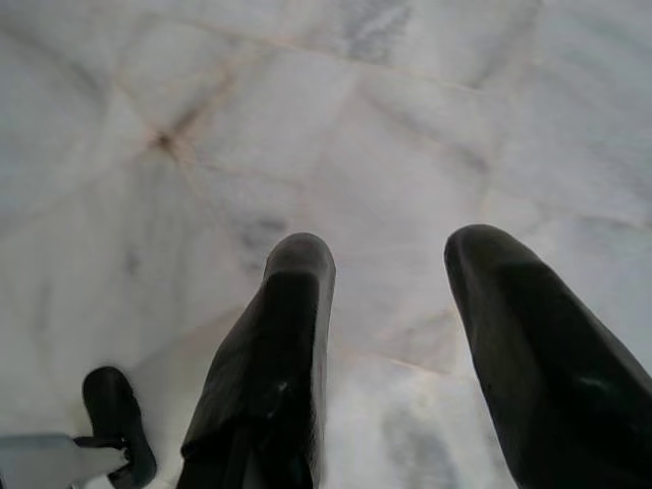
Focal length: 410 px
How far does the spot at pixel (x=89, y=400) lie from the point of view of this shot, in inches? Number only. 24.6
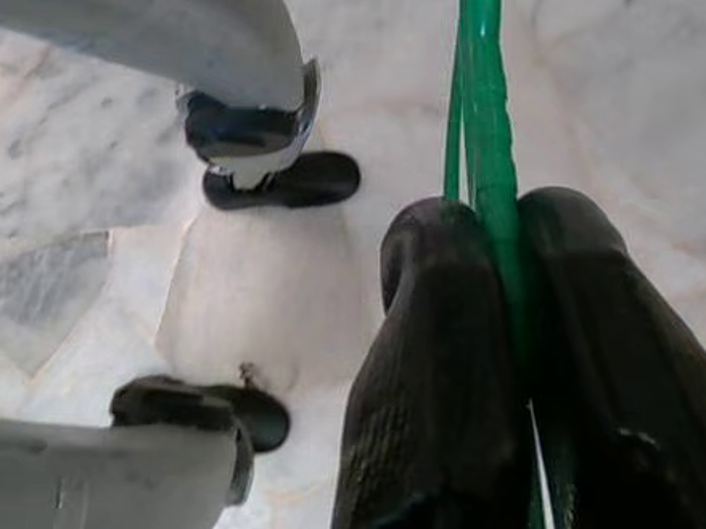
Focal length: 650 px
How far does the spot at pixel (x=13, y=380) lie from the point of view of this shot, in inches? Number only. 30.8
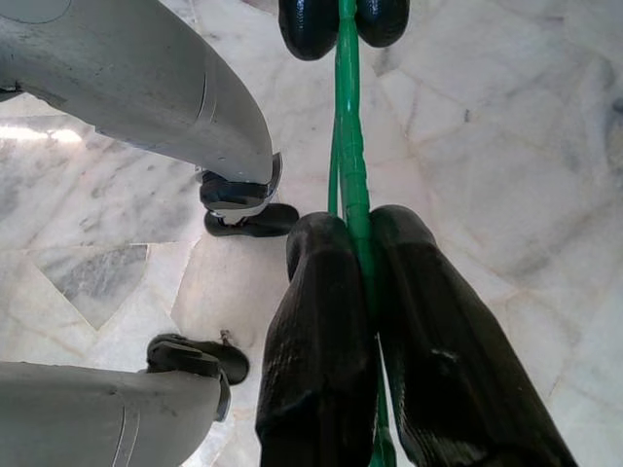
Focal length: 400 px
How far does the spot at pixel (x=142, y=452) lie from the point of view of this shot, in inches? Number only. 10.4
